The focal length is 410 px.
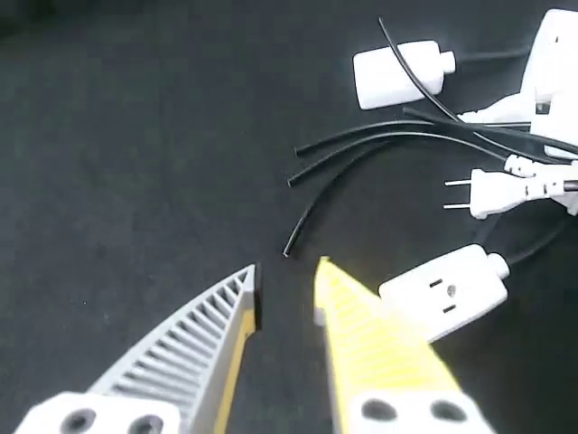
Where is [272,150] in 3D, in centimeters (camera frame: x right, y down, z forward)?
(-0.4, -3.7, 24.7)

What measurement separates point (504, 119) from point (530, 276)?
0.079 meters

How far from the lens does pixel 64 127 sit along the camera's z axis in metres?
0.300

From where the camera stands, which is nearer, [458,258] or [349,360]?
[349,360]

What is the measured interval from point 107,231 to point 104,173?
0.143 ft

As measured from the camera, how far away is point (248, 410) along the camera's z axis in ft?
0.649

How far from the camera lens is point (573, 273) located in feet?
0.599

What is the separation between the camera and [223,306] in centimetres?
10.2

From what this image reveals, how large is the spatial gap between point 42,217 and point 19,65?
0.152 metres

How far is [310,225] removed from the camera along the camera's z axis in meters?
0.223

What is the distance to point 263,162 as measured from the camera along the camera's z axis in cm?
24.6

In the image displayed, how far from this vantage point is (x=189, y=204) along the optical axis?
0.248 meters

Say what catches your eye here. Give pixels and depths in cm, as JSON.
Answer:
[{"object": "socket", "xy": [443, 287], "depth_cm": 17.3}]

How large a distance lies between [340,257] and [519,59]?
5.84 inches

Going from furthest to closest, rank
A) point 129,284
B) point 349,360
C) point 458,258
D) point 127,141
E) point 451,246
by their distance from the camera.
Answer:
point 127,141 > point 129,284 > point 451,246 > point 458,258 > point 349,360

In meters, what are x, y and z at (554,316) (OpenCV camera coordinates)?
(0.119, 0.045, 0.179)

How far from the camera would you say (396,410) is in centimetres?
7.2

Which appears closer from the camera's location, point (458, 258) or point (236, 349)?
point (236, 349)
